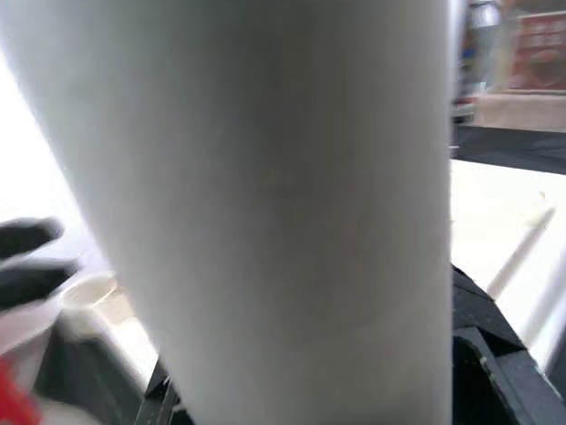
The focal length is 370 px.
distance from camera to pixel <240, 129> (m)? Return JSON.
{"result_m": 0.045}
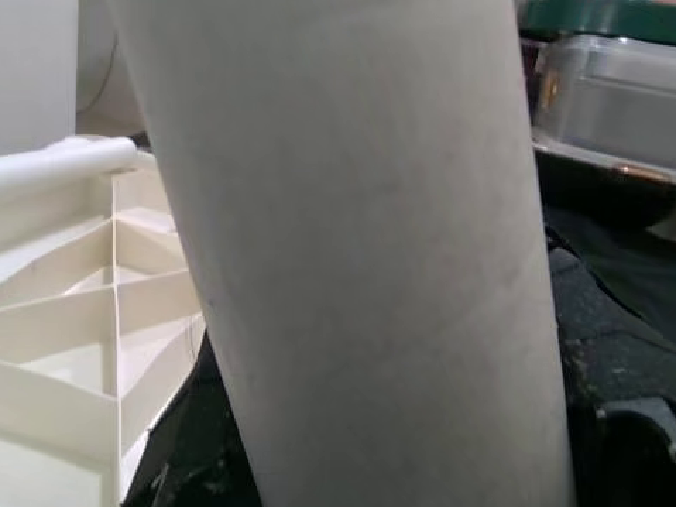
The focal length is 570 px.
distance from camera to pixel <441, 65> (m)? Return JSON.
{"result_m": 0.055}
